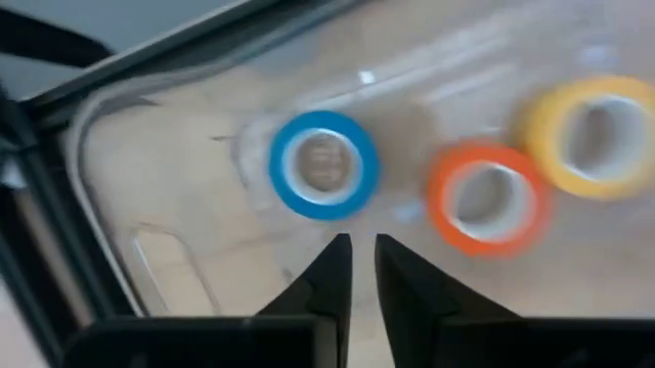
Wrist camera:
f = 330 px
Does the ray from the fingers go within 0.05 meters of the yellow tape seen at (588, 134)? no
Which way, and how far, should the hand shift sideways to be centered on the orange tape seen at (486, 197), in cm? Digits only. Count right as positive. 7.9
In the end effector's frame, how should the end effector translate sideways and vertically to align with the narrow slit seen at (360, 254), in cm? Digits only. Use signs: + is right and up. (1.0, -6.1)
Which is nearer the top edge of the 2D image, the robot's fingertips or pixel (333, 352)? the robot's fingertips
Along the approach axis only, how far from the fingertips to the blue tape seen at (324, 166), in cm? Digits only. 10.4
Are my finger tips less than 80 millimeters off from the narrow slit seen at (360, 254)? no
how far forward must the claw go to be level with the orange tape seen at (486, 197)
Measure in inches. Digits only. 3.1
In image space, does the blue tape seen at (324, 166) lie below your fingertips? no
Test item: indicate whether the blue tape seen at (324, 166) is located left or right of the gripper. left
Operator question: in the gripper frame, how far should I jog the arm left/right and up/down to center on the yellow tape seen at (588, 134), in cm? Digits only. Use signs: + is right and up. (12.3, 2.3)
